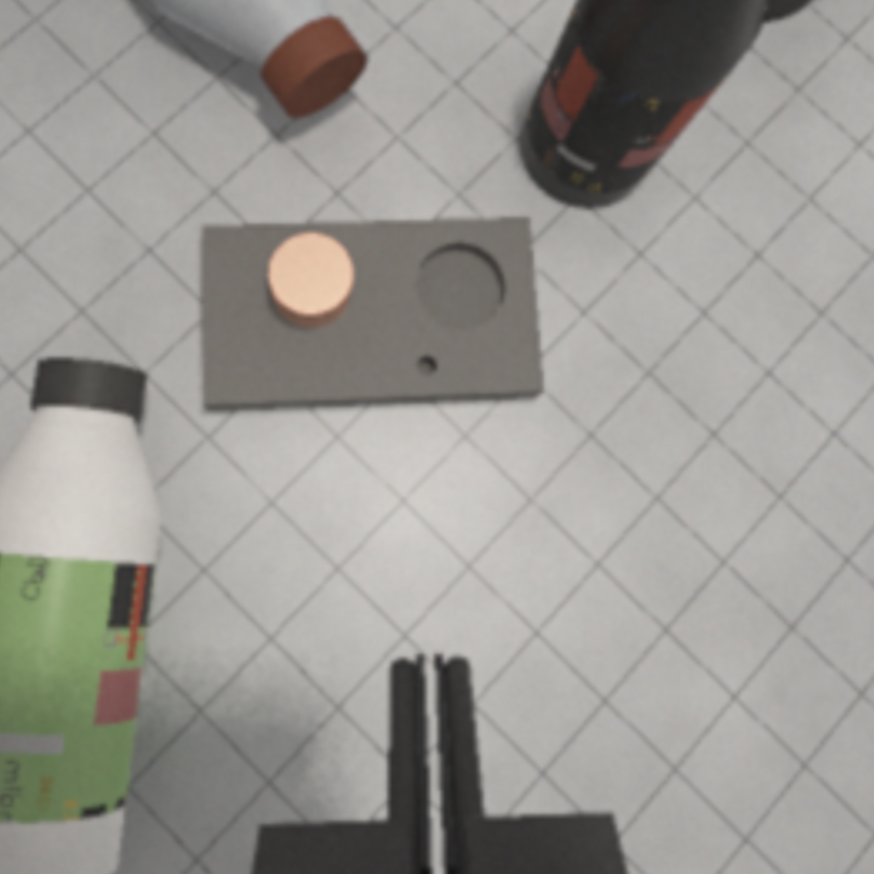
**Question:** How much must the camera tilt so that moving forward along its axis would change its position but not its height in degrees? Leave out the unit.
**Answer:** 81

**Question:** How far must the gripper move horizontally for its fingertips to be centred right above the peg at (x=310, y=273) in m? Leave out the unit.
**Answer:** 0.10

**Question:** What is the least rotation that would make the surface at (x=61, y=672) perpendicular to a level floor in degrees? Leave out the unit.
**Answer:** 69

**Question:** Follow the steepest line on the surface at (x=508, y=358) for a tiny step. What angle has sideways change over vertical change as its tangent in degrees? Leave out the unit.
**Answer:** 90

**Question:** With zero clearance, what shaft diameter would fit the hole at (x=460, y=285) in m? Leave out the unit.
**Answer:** 0.03

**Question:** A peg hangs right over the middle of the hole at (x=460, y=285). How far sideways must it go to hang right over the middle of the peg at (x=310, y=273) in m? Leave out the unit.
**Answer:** 0.04

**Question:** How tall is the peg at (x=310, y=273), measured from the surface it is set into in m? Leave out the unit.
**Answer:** 0.02

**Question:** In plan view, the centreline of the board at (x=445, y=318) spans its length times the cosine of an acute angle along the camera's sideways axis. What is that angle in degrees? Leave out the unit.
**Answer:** 3

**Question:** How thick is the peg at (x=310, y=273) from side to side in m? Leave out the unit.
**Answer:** 0.02

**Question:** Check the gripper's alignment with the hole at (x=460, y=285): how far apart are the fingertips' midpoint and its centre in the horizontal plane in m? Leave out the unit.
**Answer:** 0.10

